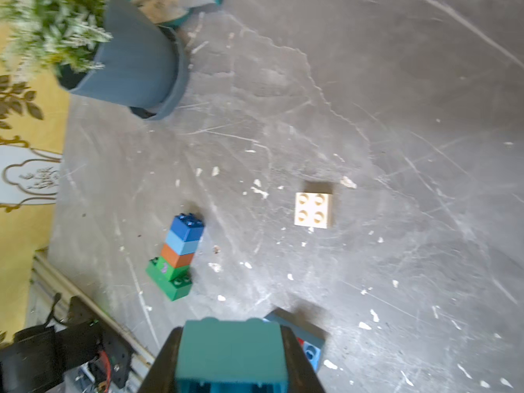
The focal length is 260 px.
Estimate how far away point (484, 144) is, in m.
0.213
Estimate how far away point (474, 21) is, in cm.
22.0
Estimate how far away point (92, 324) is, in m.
0.462
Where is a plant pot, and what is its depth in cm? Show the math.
Location: (141, 78)
Edges: (97, 44), (180, 99)
Apparent size = √((180 − 97)² + (99 − 44)²) = 100 px
Actual size ≈ 12.7 cm
Depth = focal length × actual size / apparent size = 260 × 12.7 / 100 = 33.0 cm
